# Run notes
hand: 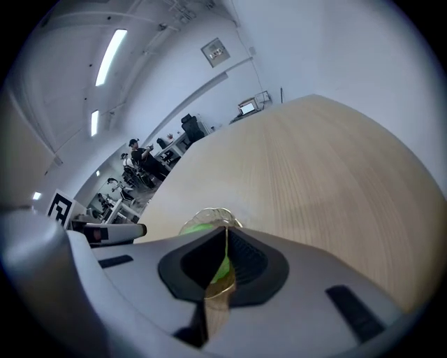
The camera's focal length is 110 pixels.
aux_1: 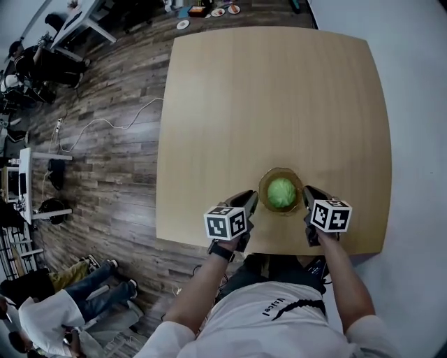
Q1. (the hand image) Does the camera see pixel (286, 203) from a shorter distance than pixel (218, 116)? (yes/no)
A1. Yes

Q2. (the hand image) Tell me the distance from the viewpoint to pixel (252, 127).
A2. Approx. 47 cm

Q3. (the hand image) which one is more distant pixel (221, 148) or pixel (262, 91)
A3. Pixel (262, 91)

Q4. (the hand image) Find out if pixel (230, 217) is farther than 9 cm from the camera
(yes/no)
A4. Yes

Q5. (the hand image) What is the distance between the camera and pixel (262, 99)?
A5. Approx. 203 cm

